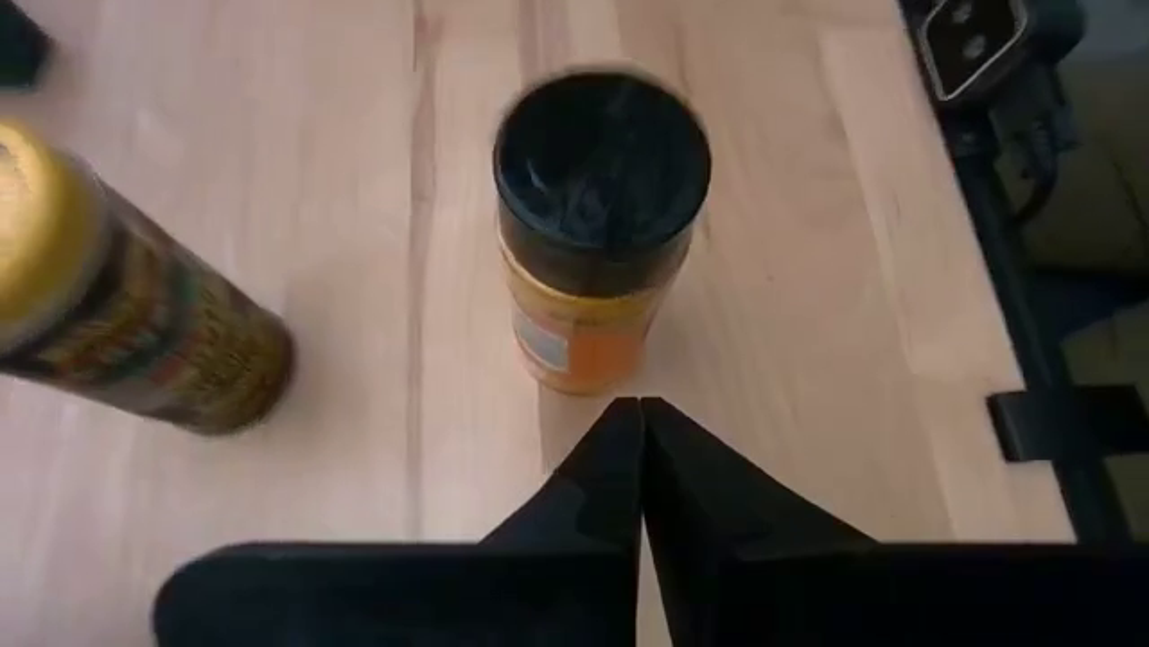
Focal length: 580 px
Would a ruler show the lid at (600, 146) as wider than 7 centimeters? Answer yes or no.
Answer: no
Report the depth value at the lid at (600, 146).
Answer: roughly 11.4 centimeters
